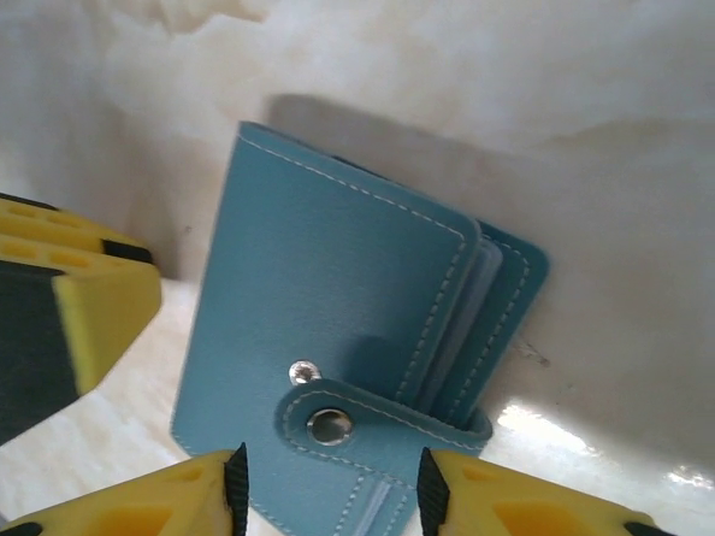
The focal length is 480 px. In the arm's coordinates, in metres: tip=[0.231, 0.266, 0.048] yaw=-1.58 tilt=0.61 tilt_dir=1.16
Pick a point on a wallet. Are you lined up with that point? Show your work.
Wallet: pixel (362, 307)
Going straight down, the gripper lands at: (369, 439)
Error right in the picture: about -0.005 m
Error up in the picture: about 0.028 m
Picture right, in the arm's axes = (cos(yaw), sin(yaw)) = (cos(-1.58), sin(-1.58)) = (-0.009, -1.000)
Picture up, in the arm's axes = (-sin(yaw), cos(yaw)) = (1.000, -0.009)
Move = error right * picture right + error up * picture up = -0.005 * (-0.009, -1.000) + 0.028 * (1.000, -0.009) = (0.028, 0.005) m
New position = tip + move = (0.231, 0.266) + (0.028, 0.005) = (0.259, 0.271) m
Length of the move = sqrt(0.028^2 + 0.005^2) = 0.028 m
Lined up (within 0.02 m)? 0.028 >= 0.02, so no
